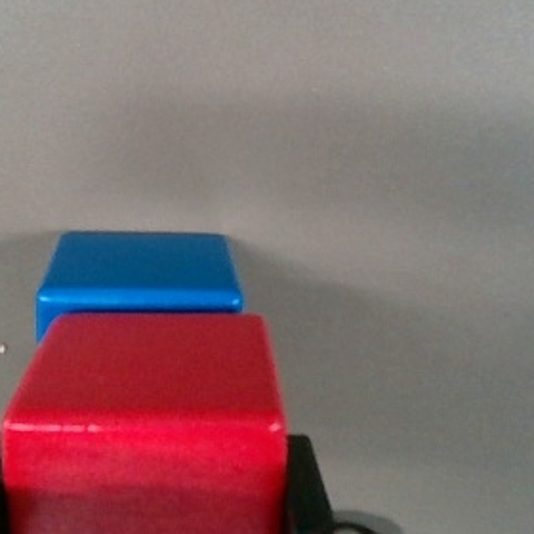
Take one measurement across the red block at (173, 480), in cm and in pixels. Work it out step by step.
Real size ≈ 5.0 cm
Opposite edges: (4, 480), (285, 480)
Size in pixels = 285 − 4 = 281 px
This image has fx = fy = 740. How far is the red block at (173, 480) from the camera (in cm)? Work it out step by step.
Depth = focal length × real size ÷ size in pixels = 740 × 5.0 ÷ 281 = 13.2 cm
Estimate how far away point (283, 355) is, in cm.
23.5
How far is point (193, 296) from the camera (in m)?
0.181
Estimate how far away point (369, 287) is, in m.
0.230
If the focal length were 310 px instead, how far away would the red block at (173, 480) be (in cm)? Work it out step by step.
Depth = focal length × real size ÷ size in pixels = 310 × 5.0 ÷ 281 = 5.5 cm
